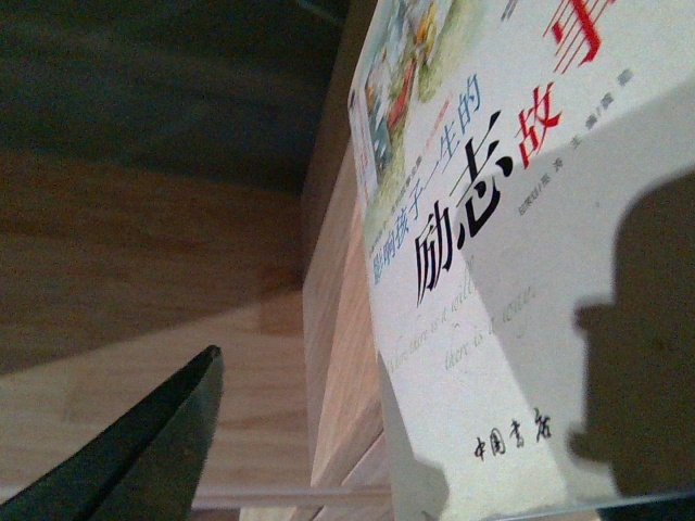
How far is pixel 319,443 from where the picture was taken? 10.3 in
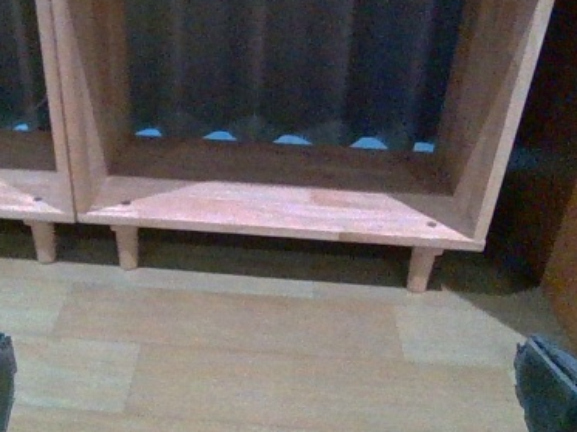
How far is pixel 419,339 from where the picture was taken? 36.4 in
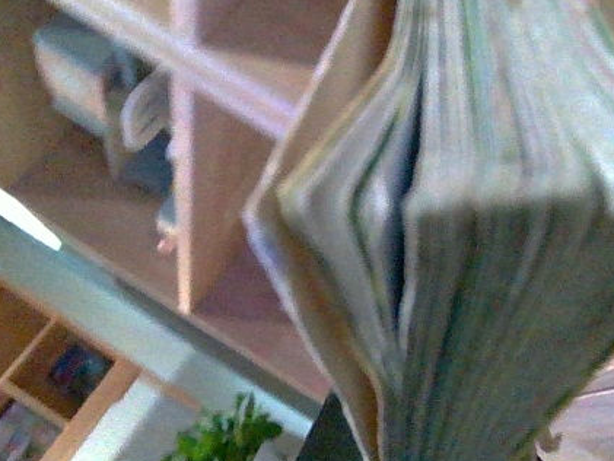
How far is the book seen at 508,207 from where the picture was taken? 2.3 in
